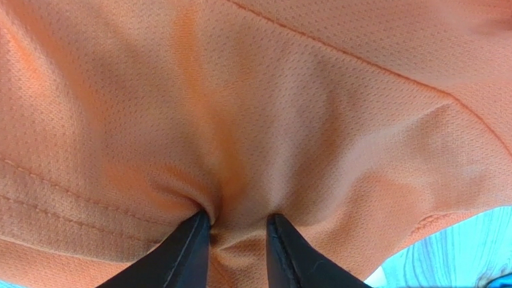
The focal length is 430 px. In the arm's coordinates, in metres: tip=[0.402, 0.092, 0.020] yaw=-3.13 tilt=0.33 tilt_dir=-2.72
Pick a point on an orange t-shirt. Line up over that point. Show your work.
Orange t-shirt: at (237, 81)
Going straight down, the gripper lands at: (235, 219)
Gap right in the image ≈ 0.006 m
Gap up in the image ≈ 0.046 m
Image right, in the arm's axes = (cos(yaw), sin(yaw)) = (cos(-3.13), sin(-3.13)) = (-1.000, -0.012)
Image up, in the arm's axes = (-sin(yaw), cos(yaw)) = (0.012, -1.000)
Move = gap right × image right + gap up × image up = 0.006 × (-1.000, -0.012) + 0.046 × (0.012, -1.000) = (-0.005, -0.046) m
New position = tip + move = (0.402, 0.092) + (-0.005, -0.046) = (0.397, 0.046) m
Distance to move = √((-0.005)² + (-0.046)²) = 0.046 m
Lined up to begin with (within 0.02 m)? 0.046 ≥ 0.02, so no
